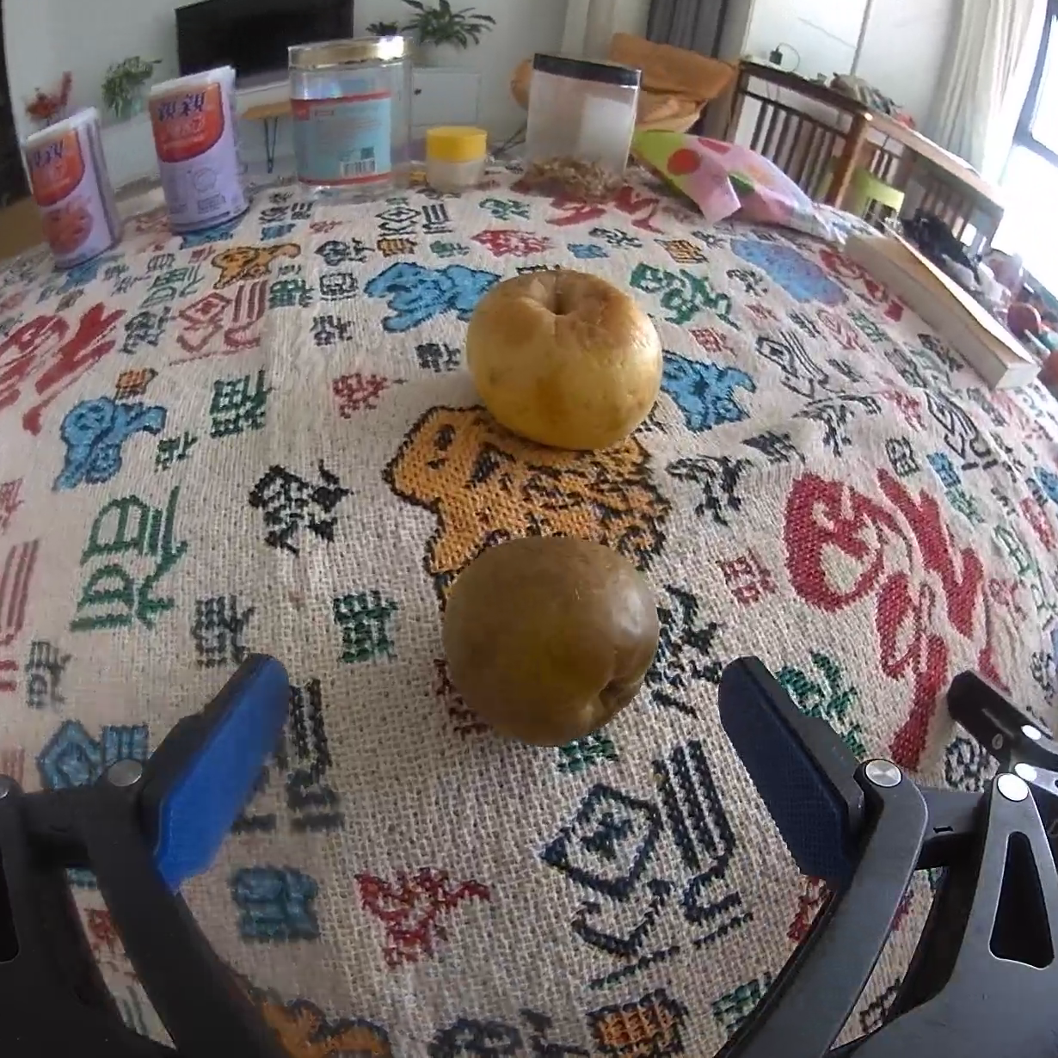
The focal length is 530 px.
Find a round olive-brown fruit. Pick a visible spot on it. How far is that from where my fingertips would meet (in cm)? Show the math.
Where the fingertips would meet: at (501, 647), depth ≈ 13.1 cm
Round olive-brown fruit: at (550, 624), depth ≈ 10.1 cm
Forward = object depth - fingertip depth = 10.1 - 13.1 = -3.0 cm
Right of the fingertips ≈ 0.9 cm
Down from the fingertips ≈ -1.2 cm
Straight-line distance = √(forward² + right² + down²) = √((-3.0)² + 0.9² + (-1.2)²) = 3.4 cm
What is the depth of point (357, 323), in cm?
22.8
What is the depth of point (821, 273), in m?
0.34
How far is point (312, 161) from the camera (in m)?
0.30
